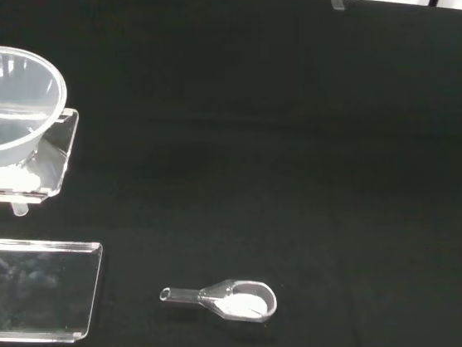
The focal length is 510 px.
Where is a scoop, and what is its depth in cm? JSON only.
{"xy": [231, 300], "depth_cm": 47.0}
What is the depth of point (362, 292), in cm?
50.3
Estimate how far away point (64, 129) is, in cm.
34.3
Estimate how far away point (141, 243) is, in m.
0.506
